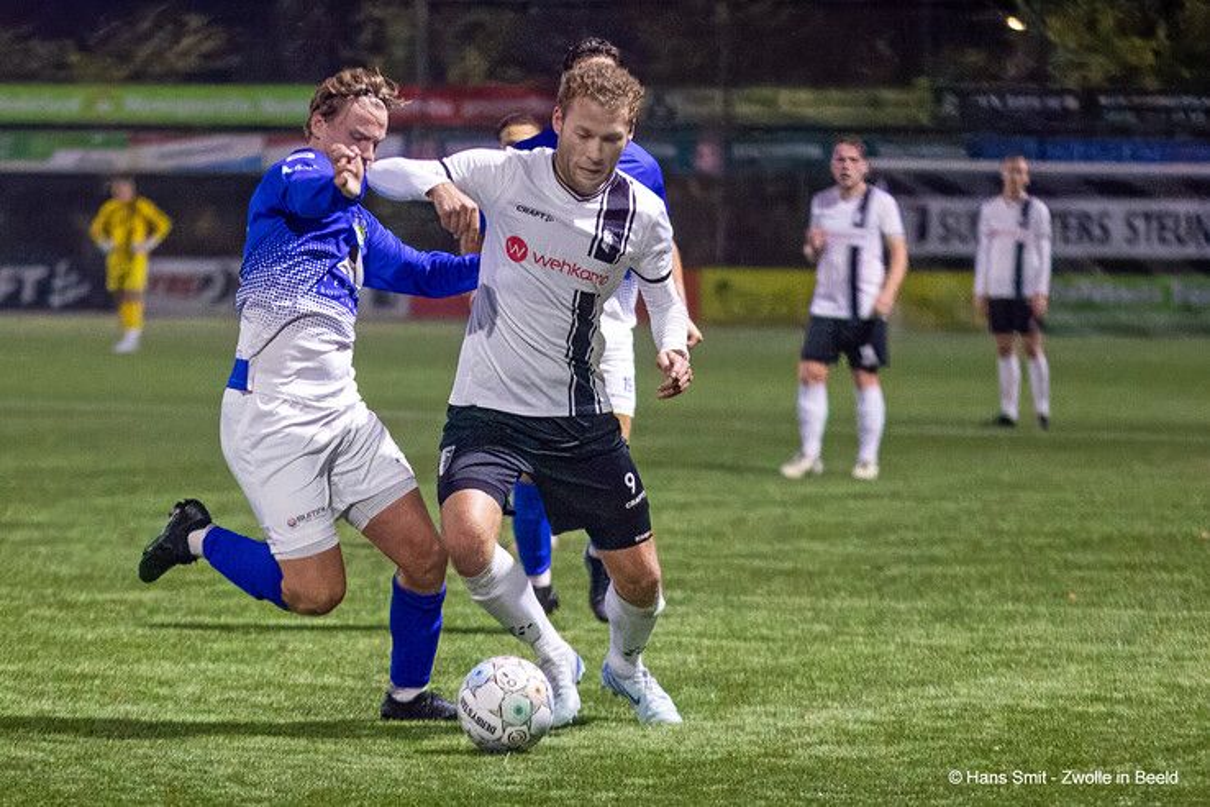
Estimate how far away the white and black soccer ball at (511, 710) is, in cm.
1274.2
